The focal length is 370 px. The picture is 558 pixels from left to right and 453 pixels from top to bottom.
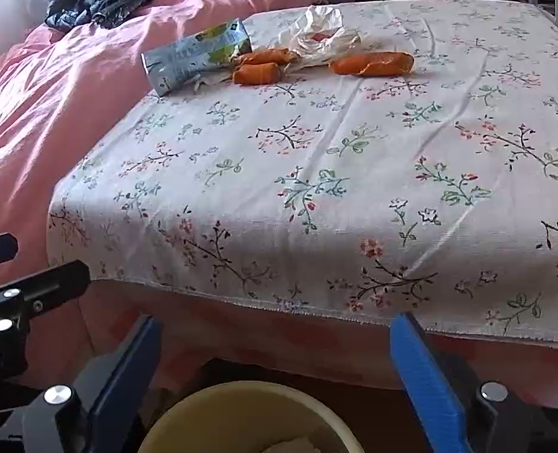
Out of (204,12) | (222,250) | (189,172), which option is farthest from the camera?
(204,12)

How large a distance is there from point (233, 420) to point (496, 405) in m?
0.354

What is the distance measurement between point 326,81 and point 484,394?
0.984 feet

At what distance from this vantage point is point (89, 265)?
0.997 ft

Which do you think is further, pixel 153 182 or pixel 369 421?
pixel 369 421

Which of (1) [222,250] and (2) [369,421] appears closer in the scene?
(1) [222,250]

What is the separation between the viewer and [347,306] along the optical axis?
8.12 inches

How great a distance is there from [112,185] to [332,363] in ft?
0.844

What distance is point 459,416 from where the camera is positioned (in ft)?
0.215

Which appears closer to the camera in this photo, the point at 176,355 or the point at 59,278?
the point at 59,278

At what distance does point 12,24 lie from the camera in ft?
3.629

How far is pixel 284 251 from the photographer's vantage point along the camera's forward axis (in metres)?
0.199

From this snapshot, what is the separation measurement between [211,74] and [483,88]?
11.22 inches

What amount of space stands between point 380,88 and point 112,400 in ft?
0.943

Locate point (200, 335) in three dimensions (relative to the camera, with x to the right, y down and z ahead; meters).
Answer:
(-0.094, 0.129, 0.417)

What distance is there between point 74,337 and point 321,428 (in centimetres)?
30.3

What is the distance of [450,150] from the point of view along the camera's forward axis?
0.666ft

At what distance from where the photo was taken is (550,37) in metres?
0.294

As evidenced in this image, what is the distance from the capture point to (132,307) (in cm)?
37.5

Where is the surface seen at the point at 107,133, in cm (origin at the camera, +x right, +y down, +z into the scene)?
(-19.2, -10.4, 37.0)

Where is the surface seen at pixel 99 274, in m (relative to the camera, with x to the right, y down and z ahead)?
(-0.162, 0.044, 0.304)

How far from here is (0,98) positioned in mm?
733

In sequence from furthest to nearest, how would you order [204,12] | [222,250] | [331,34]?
[204,12]
[331,34]
[222,250]
